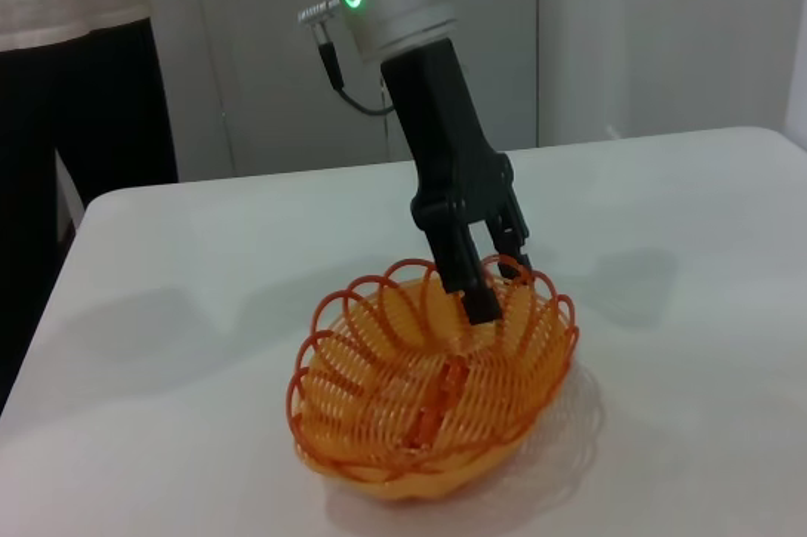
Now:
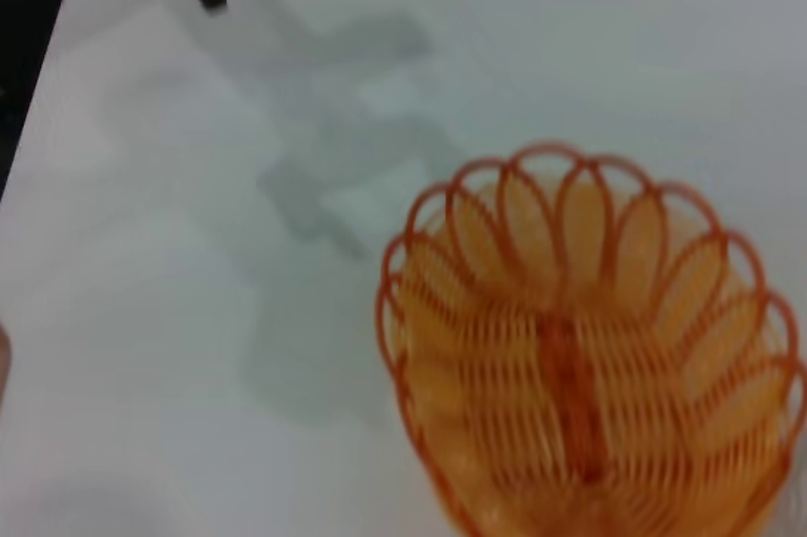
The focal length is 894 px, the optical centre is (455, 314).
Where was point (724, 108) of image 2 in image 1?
[654, 351]
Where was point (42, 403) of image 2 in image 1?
out of view
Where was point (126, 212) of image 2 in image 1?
[107, 449]
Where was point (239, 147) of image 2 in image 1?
[216, 388]
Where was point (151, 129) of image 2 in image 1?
[137, 374]
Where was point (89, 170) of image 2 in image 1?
[75, 412]
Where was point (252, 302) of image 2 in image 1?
[220, 530]
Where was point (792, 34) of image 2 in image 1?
[710, 288]
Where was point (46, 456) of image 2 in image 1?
out of view
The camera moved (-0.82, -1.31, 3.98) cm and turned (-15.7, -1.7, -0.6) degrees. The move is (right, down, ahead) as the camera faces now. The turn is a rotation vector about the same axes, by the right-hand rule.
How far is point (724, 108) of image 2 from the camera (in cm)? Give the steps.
Same point in image 1: (654, 351)
Lens distortion: small
Corrected for the turn = (654, 351) rotated by (15.7, 1.7, 0.6) degrees = (689, 104)
Shift in x = 689 - 724 = -35 px
Pixels from centre = 689 - 455 = 234 px
Depth = (focal length * move right - pixels from centre * move ahead) / shift = (894 * (-0.82) - 234 * 3.98) / (-35) = (-733.08 - 931.32) / (-35) = -1664.4 / (-35) = 47.6 cm
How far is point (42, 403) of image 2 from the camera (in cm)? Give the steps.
Same point in image 1: out of view, so can't triangulate
Estimated depth: about 36.3 cm
